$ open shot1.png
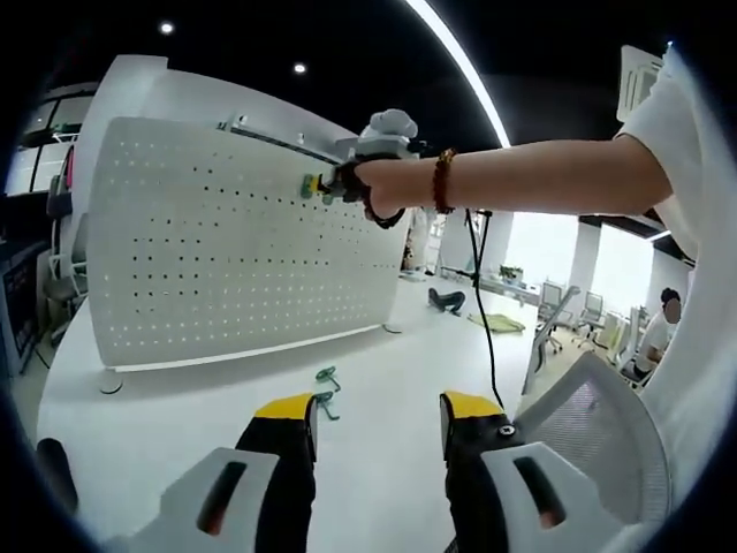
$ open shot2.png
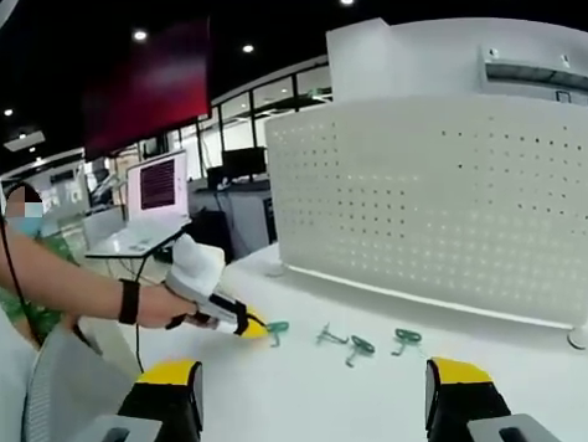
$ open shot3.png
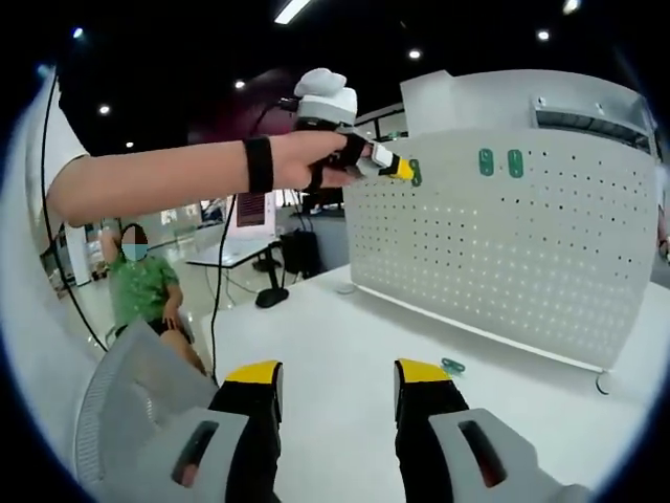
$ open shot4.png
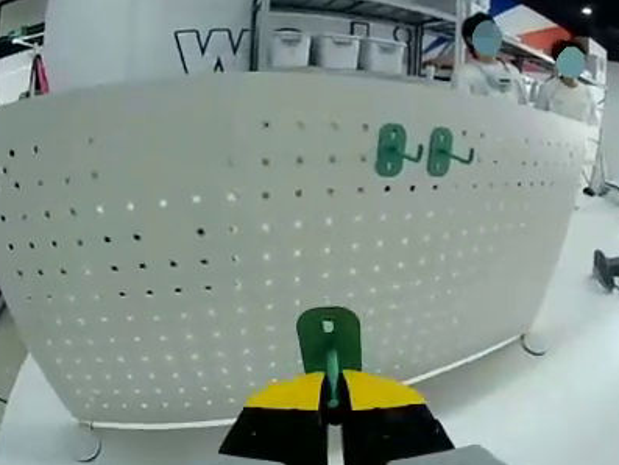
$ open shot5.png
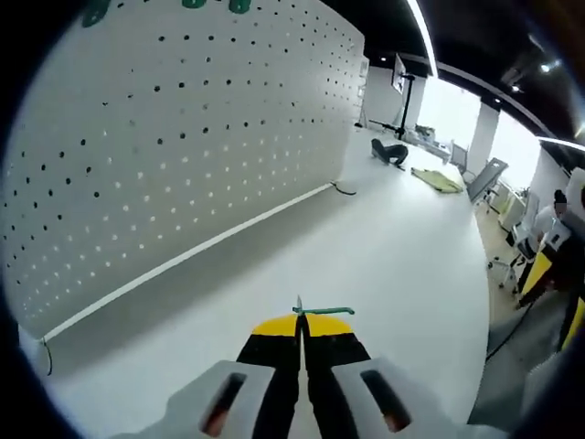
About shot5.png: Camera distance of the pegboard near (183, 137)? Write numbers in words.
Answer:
fifteen centimetres
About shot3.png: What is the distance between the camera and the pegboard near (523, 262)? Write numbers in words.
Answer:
twenty-six centimetres
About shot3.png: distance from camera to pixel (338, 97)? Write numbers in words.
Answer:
twenty centimetres
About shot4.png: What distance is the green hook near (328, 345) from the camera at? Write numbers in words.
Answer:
thirteen centimetres
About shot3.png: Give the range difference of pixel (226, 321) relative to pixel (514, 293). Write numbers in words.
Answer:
twenty-two centimetres
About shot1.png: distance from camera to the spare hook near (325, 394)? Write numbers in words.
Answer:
thirty-three centimetres
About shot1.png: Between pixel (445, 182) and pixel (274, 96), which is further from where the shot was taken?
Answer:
pixel (274, 96)
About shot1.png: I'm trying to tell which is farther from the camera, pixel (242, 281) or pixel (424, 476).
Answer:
pixel (242, 281)
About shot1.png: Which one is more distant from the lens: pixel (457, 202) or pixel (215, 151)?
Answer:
pixel (215, 151)
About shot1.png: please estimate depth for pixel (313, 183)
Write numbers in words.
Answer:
thirty-five centimetres
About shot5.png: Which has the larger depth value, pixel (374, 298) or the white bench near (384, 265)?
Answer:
the white bench near (384, 265)
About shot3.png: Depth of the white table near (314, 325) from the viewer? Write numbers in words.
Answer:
forty-seven centimetres
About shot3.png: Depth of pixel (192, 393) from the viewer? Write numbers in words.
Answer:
twenty-two centimetres
